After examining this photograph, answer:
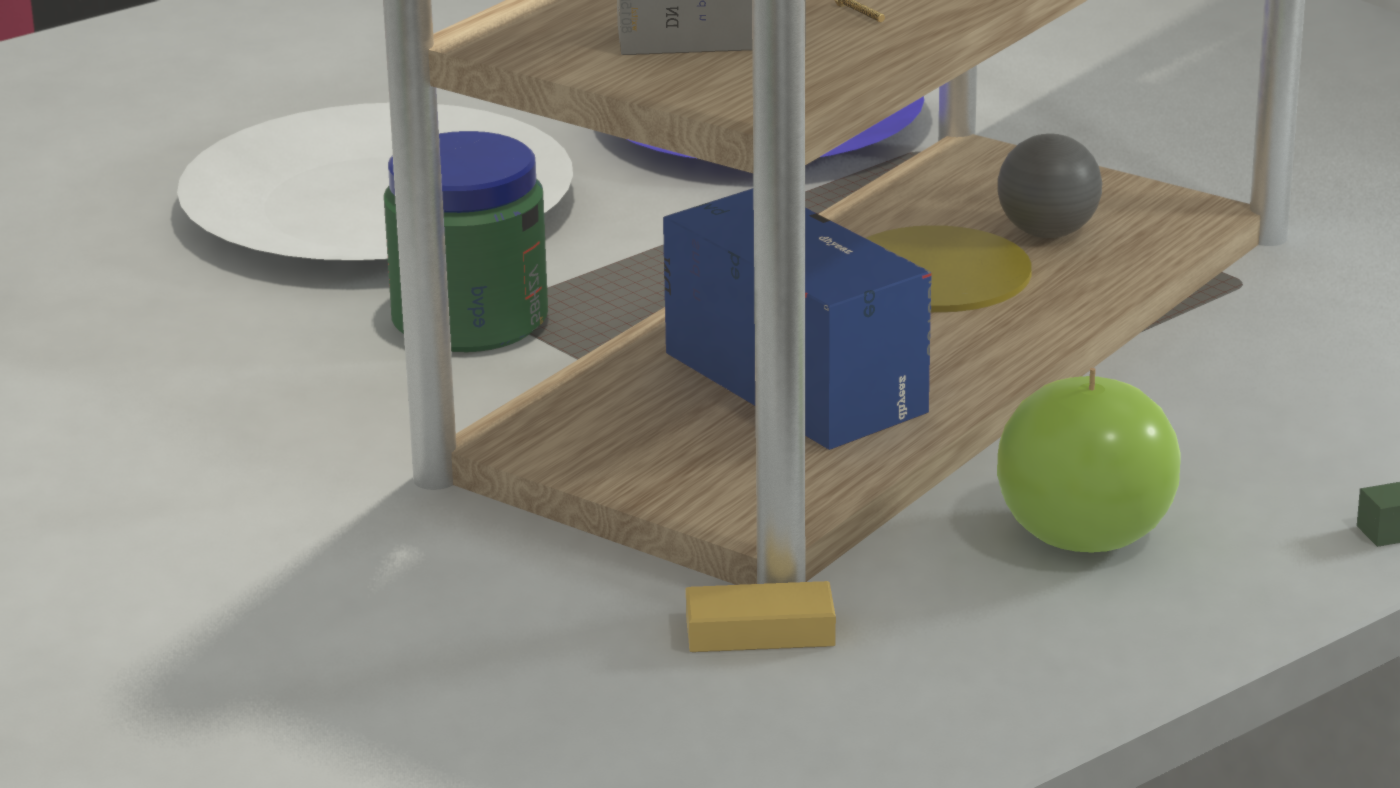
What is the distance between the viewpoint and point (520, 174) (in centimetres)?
167.9

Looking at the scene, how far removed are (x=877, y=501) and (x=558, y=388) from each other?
0.631ft

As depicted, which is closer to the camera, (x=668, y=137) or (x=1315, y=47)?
(x=668, y=137)

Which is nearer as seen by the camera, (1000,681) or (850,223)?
(1000,681)

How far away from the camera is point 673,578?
1.499 m

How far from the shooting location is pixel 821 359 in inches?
61.08

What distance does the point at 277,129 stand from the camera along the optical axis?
194.0cm

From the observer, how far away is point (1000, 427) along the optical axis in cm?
161.3

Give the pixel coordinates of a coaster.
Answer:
(961, 264)

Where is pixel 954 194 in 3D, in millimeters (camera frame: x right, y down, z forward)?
(143, -112, 1837)

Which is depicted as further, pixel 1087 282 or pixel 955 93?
pixel 955 93

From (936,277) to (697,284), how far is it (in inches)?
6.61

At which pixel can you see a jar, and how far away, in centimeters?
(484, 240), 167.5 centimeters

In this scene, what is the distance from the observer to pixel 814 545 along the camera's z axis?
4.893ft

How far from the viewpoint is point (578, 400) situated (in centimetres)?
162.0

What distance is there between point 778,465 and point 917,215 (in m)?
0.408

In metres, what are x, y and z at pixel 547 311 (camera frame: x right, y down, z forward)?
(-0.081, -0.044, 1.735)

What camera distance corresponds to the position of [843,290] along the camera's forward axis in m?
1.548

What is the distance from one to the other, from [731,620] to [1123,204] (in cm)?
49.2
